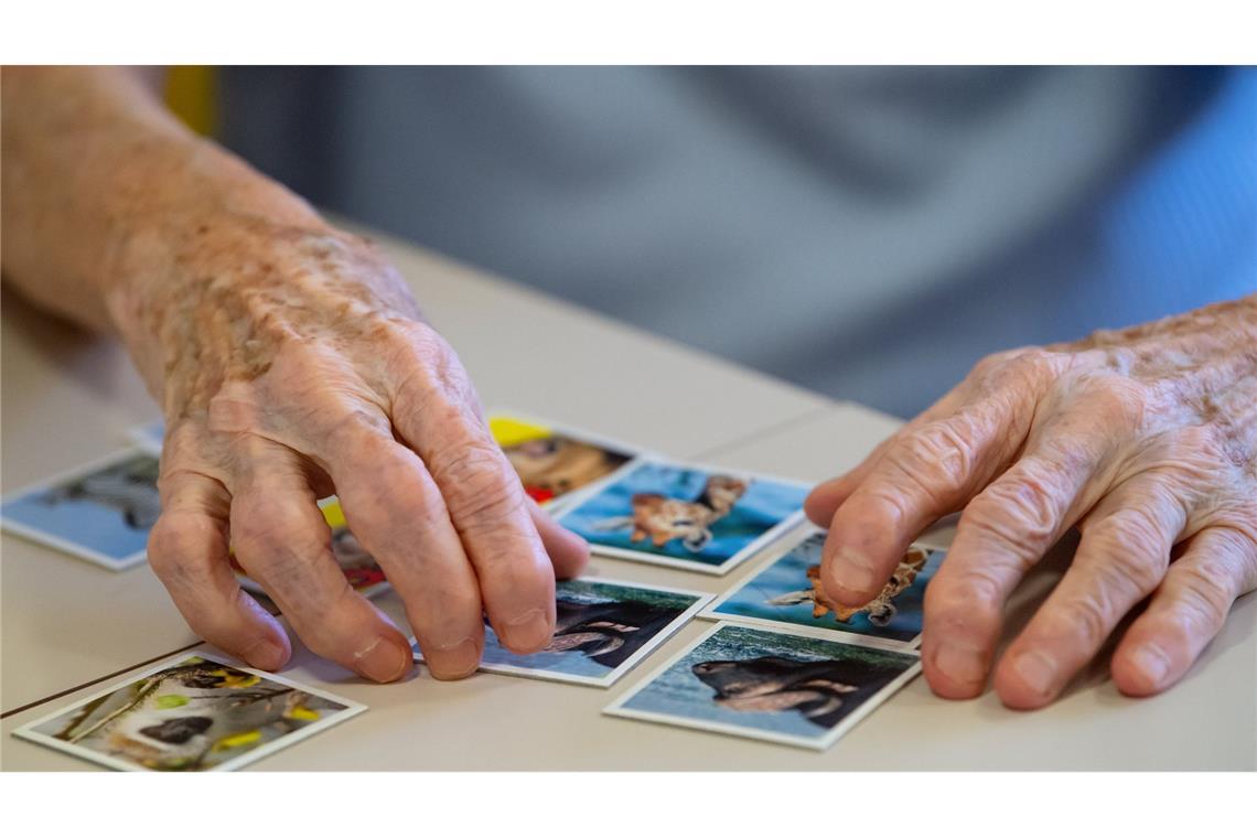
What's the span of the card with blue sky background at [770, 686] along its longest direction? 7.6 cm.
What's the depth of the card with blue sky background at [770, 686] in this frame? 47.2 cm.
